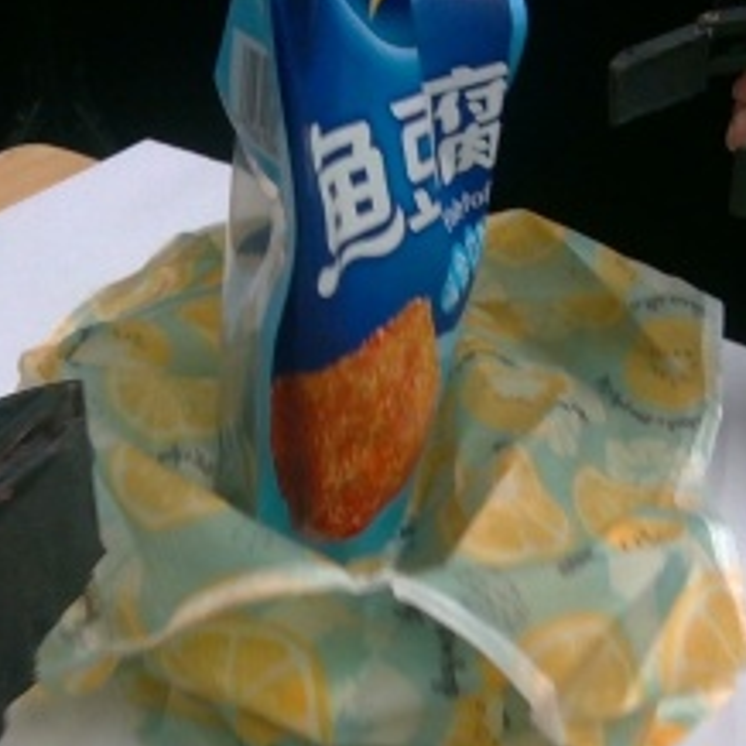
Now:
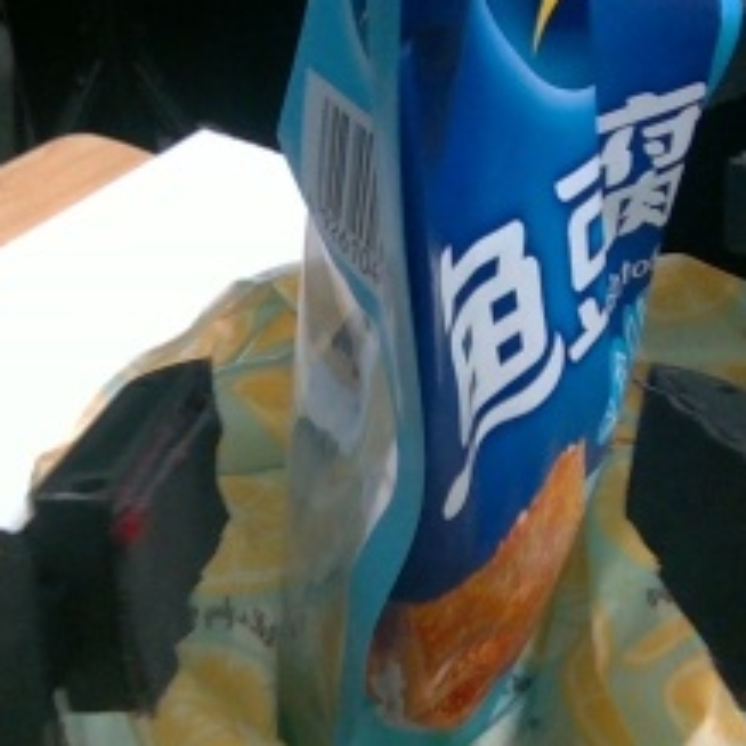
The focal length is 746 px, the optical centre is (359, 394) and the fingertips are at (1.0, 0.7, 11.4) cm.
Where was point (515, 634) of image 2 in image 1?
[389, 451]
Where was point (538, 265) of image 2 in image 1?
[382, 155]
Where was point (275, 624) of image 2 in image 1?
[212, 462]
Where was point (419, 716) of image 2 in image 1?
[319, 520]
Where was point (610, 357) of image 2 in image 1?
[453, 252]
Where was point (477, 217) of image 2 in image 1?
[335, 111]
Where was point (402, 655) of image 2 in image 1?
[299, 434]
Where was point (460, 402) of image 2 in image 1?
[329, 226]
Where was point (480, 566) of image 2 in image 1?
[350, 351]
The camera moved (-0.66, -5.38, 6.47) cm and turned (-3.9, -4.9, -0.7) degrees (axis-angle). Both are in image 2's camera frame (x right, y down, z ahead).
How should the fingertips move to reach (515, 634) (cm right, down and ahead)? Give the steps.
Same point in image 1: (389, 451)
Lens distortion: small
Corrected for the turn = (389, 451) rotated by (3.9, 4.9, 0.7) degrees = (453, 401)
Shift in y = 401 − 634 = -233 px
Pixels from centre = 401 − 394 = 7 px
Depth = (focal length × move down − pixels from centre × move ahead) / shift = (746 × (-5.38) − 7 × 6.47) / (-233) = (-4013.48 − 45.29) / (-233) = -4058.77 / (-233) = 17.4 cm
Right of the camera = (x − centre x) × depth / focal length = (515 − 359) × 17.4 / 746 = 3.6 cm
Down from the camera = (y − centre y) × depth / focal length = (634 − 394) × 17.4 / 746 = 5.6 cm
Offset = (right, down, depth) − fingertips = (3.6, 5.6, 17.4) − (1.0, 0.7, 11.4) = (2.6, 4.9, 6.0) cm
Between the fingers? no
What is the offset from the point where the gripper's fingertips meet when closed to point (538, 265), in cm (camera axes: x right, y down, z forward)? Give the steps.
Same point in image 1: (382, 155)
Lens distortion: small
Corrected for the turn = (382, 155) rotated by (3.9, 4.9, 0.7) degrees = (451, 97)
Shift in y = 97 − 265 = -168 px
Pixels from centre = 97 − 394 = -297 px
Depth = (focal length × move down − pixels from centre × move ahead) / shift = (746 × (-5.38) − (-297) × 6.47) / (-168) = (-4013.48 − (-1921.59)) / (-168) = -2091.89 / (-168) = 12.5 cm
Right of the camera = (x − centre x) × depth / focal length = (538 − 359) × 12.5 / 746 = 3.0 cm
Down from the camera = (y − centre y) × depth / focal length = (265 − 394) × 12.5 / 746 = -2.2 cm
Offset = (right, down, depth) − fingertips = (3.0, -2.2, 12.5) − (1.0, 0.7, 11.4) = (2.0, -2.9, 1.1) cm
Between the fingers? no
